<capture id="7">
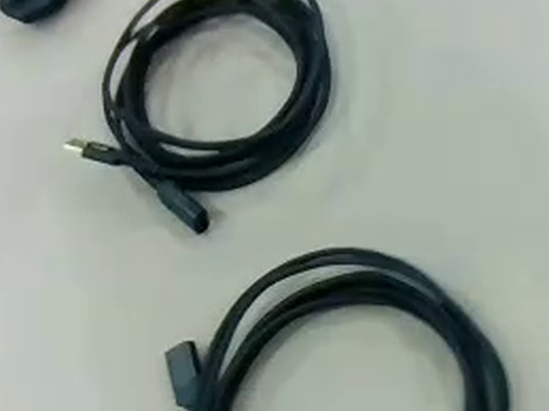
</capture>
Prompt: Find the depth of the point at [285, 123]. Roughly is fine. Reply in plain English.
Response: About 16in from the camera.

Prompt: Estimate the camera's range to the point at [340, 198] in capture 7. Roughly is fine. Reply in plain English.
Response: About 16in from the camera.

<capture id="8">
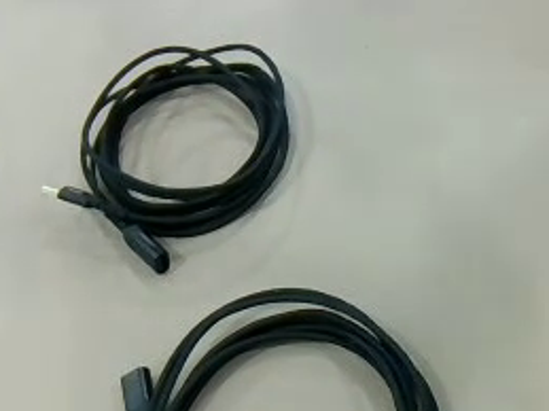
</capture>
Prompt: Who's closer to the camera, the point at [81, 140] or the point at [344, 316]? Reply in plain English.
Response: The closer one is the point at [344, 316].

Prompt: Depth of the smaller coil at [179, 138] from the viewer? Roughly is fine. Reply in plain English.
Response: About 20in from the camera.

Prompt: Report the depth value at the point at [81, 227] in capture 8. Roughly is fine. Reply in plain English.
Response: It's 19in away.

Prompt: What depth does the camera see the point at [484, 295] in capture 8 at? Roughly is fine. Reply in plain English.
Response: Its depth is about 16in.

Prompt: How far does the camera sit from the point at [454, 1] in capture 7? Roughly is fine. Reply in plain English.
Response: The camera is 17in from the point at [454, 1] in capture 7.

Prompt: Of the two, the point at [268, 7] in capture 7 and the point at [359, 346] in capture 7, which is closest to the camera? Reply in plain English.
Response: The point at [359, 346] in capture 7, I think.

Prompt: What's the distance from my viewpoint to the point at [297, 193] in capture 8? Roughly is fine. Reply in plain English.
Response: I'd say 18in.

